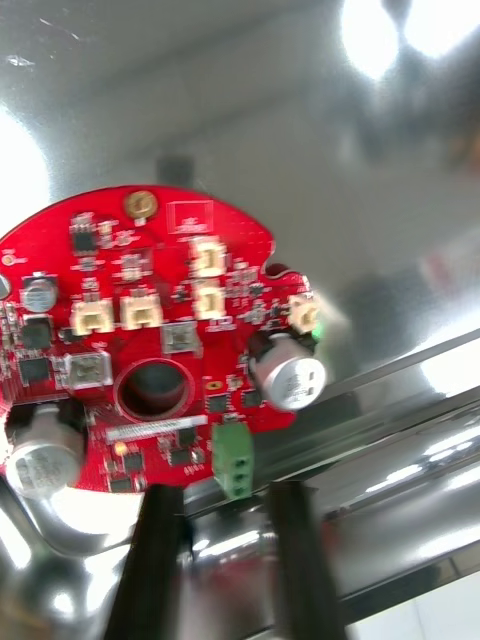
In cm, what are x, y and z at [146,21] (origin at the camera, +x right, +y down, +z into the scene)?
(-2.0, -7.0, 9.4)

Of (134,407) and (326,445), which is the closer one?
(134,407)

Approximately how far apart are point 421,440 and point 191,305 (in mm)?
92

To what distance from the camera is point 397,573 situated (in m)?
0.115

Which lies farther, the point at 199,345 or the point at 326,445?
the point at 326,445

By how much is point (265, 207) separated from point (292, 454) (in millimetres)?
79

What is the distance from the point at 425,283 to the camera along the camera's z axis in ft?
0.396

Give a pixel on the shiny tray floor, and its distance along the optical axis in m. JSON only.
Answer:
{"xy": [300, 120], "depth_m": 0.104}

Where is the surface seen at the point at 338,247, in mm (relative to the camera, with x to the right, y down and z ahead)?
(31, -18, 114)

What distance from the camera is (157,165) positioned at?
103 millimetres

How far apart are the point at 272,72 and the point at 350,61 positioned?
0.021m

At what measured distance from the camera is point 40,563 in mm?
123

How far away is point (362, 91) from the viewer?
4.12 inches

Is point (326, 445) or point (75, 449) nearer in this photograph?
point (75, 449)

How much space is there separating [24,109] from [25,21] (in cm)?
1.9

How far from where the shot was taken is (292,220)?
0.111 metres

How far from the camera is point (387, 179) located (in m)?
0.111

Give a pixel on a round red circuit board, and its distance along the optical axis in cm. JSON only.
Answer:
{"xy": [151, 330], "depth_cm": 10.0}

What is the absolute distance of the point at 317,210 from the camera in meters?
0.111
